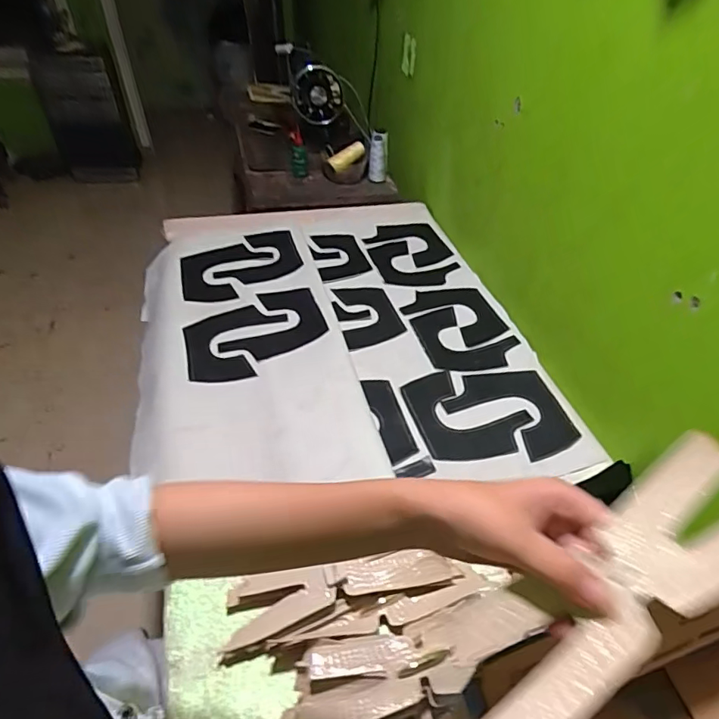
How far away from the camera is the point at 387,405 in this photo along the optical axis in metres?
0.790

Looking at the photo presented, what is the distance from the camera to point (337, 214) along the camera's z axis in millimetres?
1281

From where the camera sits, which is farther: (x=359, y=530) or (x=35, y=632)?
(x=359, y=530)

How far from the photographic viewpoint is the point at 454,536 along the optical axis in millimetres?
270

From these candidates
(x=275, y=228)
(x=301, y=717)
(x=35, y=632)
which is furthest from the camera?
(x=275, y=228)

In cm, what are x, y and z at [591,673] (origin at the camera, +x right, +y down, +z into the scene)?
(10.9, 14.8, 21.2)

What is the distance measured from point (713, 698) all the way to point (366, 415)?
0.527m

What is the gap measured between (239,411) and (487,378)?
1.321 ft

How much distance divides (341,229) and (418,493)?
38.79 inches

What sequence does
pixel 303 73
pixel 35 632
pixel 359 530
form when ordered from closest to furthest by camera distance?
pixel 35 632
pixel 359 530
pixel 303 73

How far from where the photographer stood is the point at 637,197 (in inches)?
22.79

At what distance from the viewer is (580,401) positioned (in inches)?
30.56

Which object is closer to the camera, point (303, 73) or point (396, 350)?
point (396, 350)

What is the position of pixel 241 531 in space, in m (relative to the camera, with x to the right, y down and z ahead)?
(-0.073, 0.110, 0.318)

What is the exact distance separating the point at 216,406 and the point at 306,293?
0.306 meters

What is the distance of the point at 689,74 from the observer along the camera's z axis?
1.640 feet

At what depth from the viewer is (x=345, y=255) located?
3.697ft

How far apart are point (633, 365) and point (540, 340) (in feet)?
0.706

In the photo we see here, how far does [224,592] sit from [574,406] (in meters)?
0.588

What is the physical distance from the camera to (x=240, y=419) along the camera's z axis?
750mm

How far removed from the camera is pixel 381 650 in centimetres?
45.7

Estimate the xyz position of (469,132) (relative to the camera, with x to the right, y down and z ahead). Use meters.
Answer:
(0.257, -0.518, 1.143)

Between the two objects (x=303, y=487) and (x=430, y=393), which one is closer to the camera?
(x=303, y=487)
